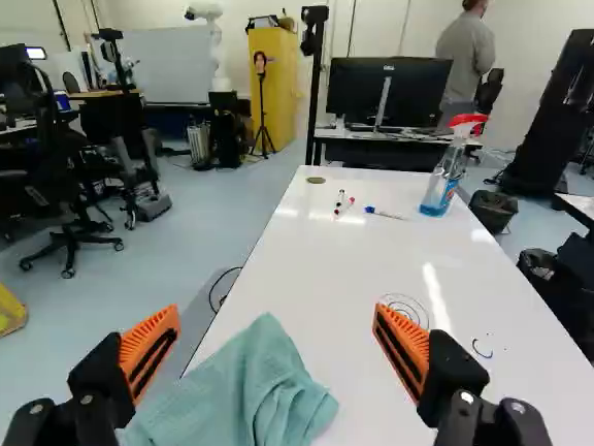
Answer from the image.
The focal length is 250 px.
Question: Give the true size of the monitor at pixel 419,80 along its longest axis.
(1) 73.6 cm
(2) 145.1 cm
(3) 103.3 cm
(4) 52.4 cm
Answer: (1) 73.6 cm

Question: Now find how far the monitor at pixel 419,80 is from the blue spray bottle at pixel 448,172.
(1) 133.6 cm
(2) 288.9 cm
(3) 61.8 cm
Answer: (1) 133.6 cm

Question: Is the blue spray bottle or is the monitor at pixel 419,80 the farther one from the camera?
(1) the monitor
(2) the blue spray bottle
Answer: (1) the monitor

